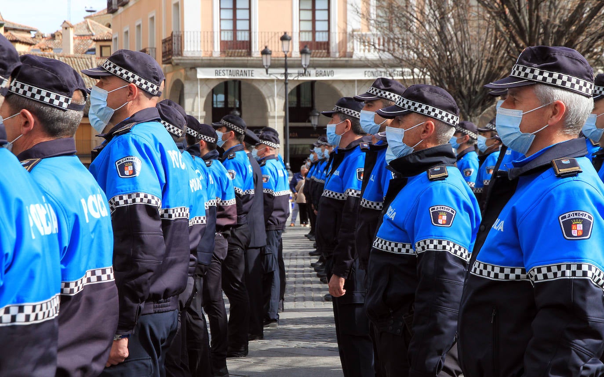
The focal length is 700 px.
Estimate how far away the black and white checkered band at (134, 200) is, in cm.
377.7
